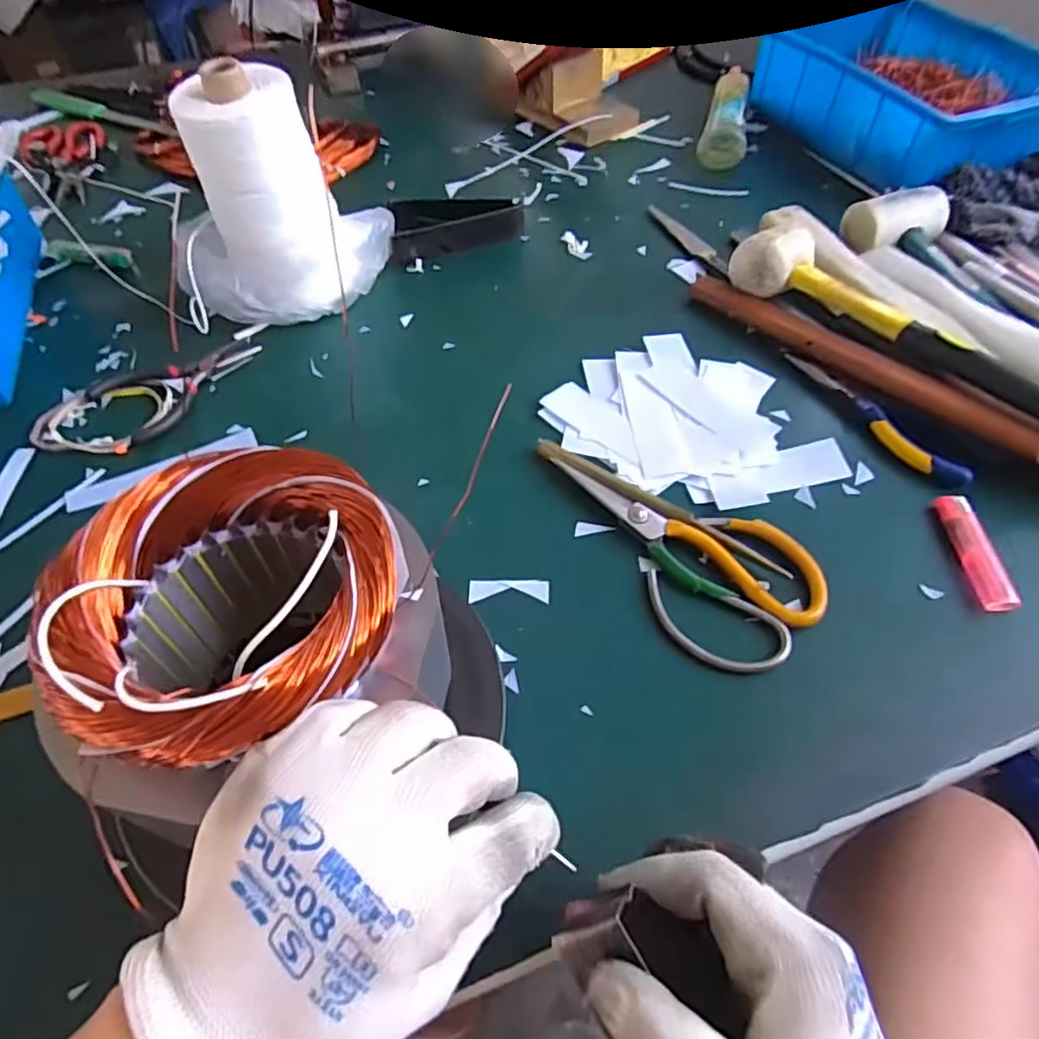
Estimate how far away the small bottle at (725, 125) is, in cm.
72.4
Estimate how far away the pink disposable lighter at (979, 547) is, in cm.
39.4
